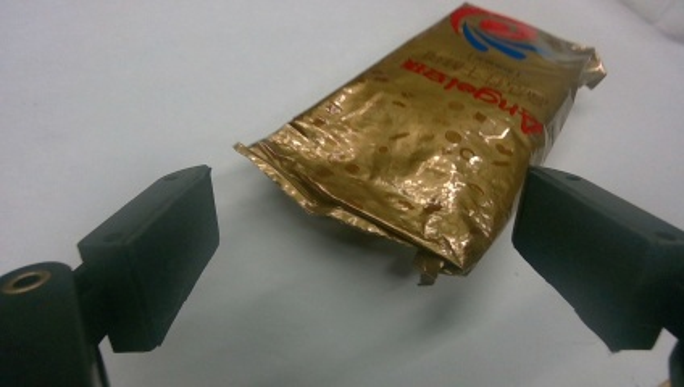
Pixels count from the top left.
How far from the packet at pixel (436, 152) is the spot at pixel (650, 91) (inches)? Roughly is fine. 8 in
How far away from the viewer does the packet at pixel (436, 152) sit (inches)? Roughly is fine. 5 in
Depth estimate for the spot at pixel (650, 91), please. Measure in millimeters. 219 mm
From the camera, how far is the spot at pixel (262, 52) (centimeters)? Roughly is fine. 18 cm
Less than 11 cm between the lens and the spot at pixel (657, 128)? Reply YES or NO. NO
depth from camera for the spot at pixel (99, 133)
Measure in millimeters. 142 mm
